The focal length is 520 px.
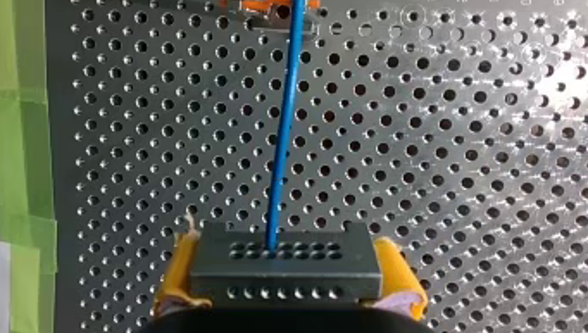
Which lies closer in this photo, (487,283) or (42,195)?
(487,283)

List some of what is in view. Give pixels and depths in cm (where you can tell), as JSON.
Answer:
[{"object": "blue cable", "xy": [283, 130]}, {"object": "orange fitting", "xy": [268, 6], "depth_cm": 20.7}, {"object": "connector", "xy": [285, 263]}]

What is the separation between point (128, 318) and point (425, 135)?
0.915 feet

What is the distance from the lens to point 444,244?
0.385 meters

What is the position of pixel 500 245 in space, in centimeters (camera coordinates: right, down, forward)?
(14.9, 5.7, 37.8)

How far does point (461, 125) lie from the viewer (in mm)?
364

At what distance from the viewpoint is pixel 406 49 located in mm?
358

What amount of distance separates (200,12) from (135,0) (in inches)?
1.91

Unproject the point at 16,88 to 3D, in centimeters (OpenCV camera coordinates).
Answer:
(-21.3, -5.9, 39.5)

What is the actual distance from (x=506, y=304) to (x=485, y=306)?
0.014 m

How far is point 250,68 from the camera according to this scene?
37.1 centimetres

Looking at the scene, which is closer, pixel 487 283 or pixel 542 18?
pixel 542 18

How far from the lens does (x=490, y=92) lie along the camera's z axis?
35.7 centimetres

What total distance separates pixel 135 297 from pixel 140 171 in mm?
107

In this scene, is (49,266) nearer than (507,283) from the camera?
No

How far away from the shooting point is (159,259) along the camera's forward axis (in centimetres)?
41.1

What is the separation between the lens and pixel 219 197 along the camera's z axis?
39.4 cm

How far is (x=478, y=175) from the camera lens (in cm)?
36.9
